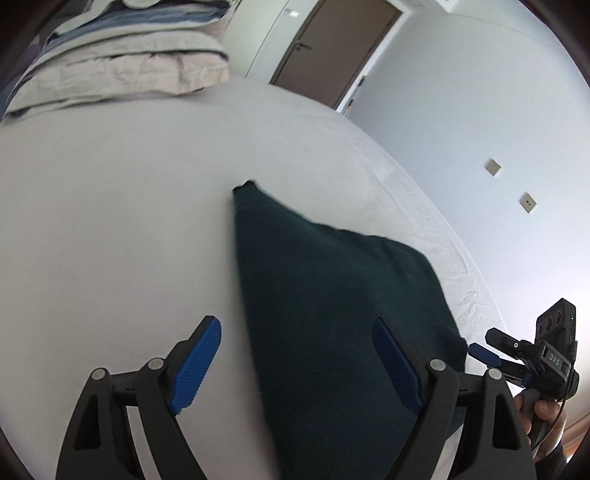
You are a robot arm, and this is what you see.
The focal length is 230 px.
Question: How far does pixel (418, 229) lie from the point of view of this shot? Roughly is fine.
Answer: 47 cm

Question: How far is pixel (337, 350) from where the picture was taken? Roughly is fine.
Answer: 16 cm

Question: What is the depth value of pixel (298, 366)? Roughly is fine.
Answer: 14 cm

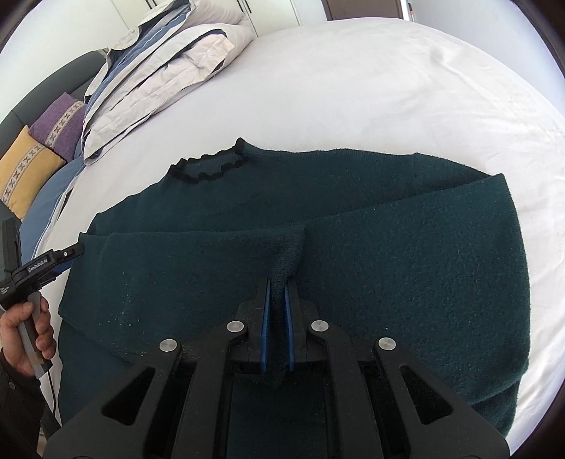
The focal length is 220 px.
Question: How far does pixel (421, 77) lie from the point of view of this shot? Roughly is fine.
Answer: 21 cm

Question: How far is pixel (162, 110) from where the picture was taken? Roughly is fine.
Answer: 49 cm

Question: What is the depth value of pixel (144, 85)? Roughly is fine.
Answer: 45 cm

